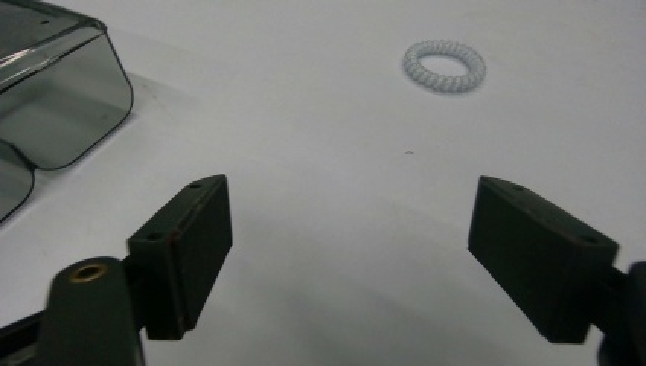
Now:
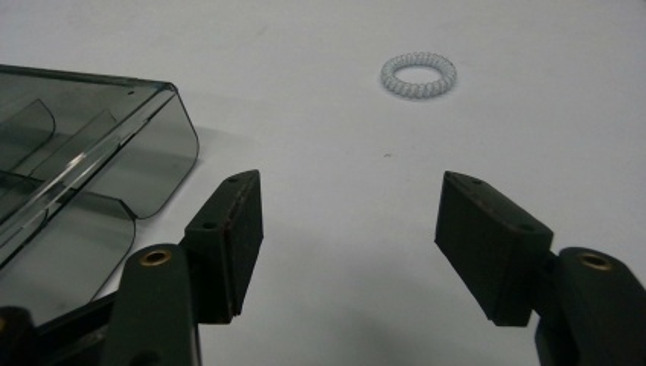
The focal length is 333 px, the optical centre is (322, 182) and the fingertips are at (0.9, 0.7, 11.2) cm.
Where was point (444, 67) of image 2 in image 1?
[472, 61]
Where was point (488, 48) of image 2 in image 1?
[517, 46]
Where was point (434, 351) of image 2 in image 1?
out of view
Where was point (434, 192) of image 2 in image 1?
[465, 196]
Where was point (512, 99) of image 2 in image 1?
[543, 105]
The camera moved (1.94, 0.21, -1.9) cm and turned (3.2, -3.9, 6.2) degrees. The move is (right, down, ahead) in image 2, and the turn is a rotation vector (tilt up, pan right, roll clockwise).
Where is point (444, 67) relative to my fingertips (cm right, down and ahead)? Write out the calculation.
Same point in image 1: (472, 61)
Lens distortion: small
Without the rotation = (472, 61) rotated by (-3.2, 3.9, -6.2) degrees = (483, 61)
Disparity in x = 483 - 444 = 39 px
Pixels from centre = 483 - 322 = 161 px
Depth = (focal length × move right - pixels from centre × move ahead) / disparity = (333 × 1.94 - 161 × (-1.9)) / 39 = (646.02 - (-305.9)) / 39 = 951.92 / 39 = 24.4 cm
Right of the camera = (x - centre x) × depth / focal length = (444 - 322) × 24.4 / 333 = 8.9 cm
Down from the camera = (y - centre y) × depth / focal length = (67 - 182) × 24.4 / 333 = -8.4 cm
Offset = (right, down, depth) - fingertips = (8.9, -8.4, 24.4) - (0.9, 0.7, 11.2) = (8.0, -9.1, 13.2) cm
If I closed now, would that point be between the fingertips? no
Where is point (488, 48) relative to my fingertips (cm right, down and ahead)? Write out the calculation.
Same point in image 1: (517, 46)
Lens distortion: small
Without the rotation = (517, 46) rotated by (-3.2, 3.9, -6.2) degrees = (528, 40)
Disparity in x = 528 - 488 = 40 px
Pixels from centre = 528 - 322 = 206 px
Depth = (focal length × move right - pixels from centre × move ahead) / disparity = (333 × 1.94 - 206 × (-1.9)) / 40 = (646.02 - (-391.4)) / 40 = 1037.42 / 40 = 25.9 cm
Right of the camera ≈ 13.0 cm
Down from the camera ≈ -10.6 cm
Offset = (right, down, depth) - fingertips = (13.0, -10.6, 25.9) - (0.9, 0.7, 11.2) = (12.1, -11.3, 14.7) cm
If I closed now, would that point be between the fingertips? no
